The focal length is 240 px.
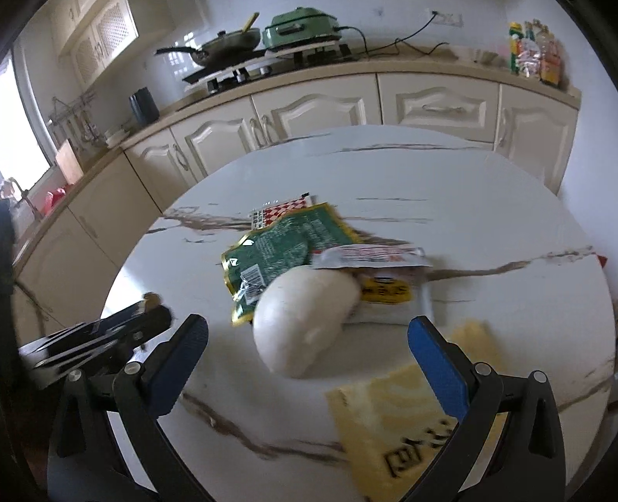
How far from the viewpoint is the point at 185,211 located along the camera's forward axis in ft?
0.969

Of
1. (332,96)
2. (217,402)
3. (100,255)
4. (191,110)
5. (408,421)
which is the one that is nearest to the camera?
(408,421)

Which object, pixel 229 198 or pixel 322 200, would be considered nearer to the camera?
pixel 322 200

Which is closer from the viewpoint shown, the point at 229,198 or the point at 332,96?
the point at 229,198

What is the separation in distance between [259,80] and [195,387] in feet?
2.587

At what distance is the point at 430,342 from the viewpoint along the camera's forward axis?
0.282ft

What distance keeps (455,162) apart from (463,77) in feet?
1.707

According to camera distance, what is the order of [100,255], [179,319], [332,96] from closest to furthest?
[179,319] < [332,96] < [100,255]

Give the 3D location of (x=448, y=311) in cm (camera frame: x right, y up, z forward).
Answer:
(9.1, -3.9, 13.4)

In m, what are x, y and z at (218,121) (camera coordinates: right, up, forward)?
(-0.324, 0.462, 0.729)

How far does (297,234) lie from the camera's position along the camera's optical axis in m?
0.199

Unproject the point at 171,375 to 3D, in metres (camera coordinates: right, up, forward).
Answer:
(-0.050, -0.046, 0.069)

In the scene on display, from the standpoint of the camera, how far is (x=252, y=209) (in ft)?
0.845

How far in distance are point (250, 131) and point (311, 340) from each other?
0.802 metres

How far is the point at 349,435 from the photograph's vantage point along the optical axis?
0.321ft

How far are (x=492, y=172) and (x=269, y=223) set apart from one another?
268mm

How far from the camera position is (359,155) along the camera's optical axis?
0.289m

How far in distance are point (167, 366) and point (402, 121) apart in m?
0.779

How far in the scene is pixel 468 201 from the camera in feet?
0.641

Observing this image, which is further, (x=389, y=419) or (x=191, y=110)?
(x=191, y=110)

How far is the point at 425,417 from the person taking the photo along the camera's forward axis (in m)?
0.092

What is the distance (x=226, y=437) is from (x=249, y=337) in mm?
73

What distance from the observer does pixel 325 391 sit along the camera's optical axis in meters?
0.121
